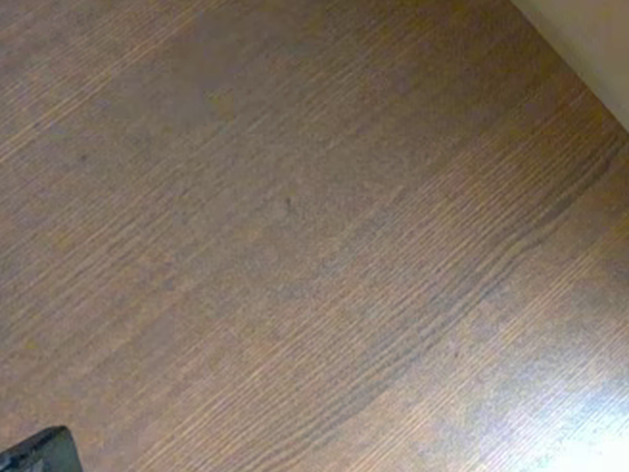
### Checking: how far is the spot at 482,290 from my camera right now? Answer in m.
0.415

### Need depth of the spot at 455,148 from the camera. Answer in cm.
43.0

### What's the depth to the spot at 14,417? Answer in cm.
41.1

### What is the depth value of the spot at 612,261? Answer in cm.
41.5

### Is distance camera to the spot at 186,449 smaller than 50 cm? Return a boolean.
true

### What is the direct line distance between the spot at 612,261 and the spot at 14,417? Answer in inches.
15.8

